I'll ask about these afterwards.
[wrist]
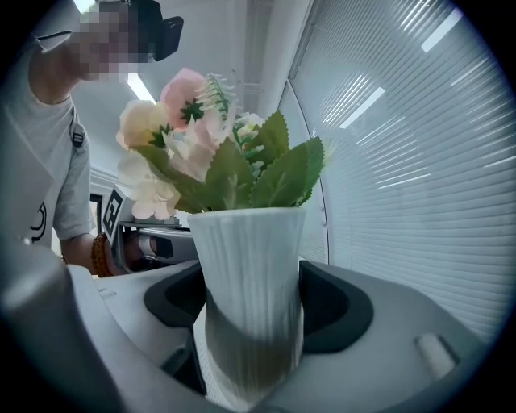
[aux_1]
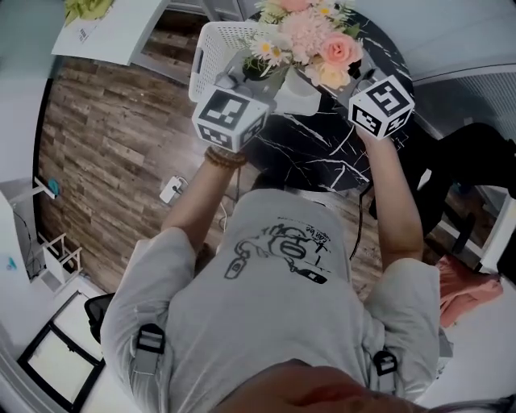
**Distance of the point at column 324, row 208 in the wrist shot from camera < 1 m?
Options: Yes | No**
Yes

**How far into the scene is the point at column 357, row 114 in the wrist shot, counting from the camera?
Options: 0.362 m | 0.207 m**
0.362 m

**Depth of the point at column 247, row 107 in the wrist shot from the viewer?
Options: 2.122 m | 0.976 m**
2.122 m

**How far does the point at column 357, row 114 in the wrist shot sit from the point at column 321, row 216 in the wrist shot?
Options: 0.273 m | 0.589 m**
0.589 m

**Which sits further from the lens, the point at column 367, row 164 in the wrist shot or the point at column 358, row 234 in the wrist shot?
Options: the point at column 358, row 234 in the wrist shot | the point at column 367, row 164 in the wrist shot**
the point at column 358, row 234 in the wrist shot

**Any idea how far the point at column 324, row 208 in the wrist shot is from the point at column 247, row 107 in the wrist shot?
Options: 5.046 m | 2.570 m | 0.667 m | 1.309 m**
2.570 m

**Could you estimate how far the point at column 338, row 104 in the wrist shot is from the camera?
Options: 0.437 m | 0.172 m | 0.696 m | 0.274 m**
0.437 m

